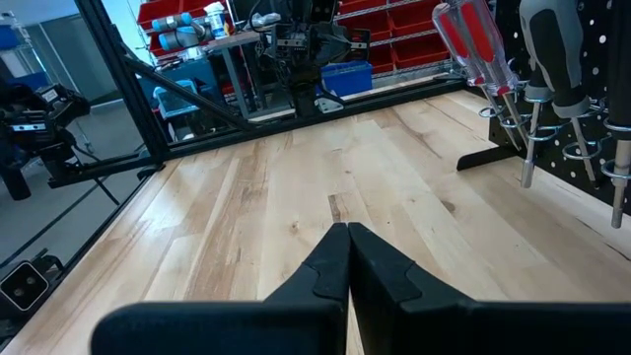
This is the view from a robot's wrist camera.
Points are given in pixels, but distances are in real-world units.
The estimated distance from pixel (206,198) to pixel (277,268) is 24.4 cm.
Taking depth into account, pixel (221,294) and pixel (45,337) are 18.8 cm apart.
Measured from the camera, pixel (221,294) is 32.9 cm away.
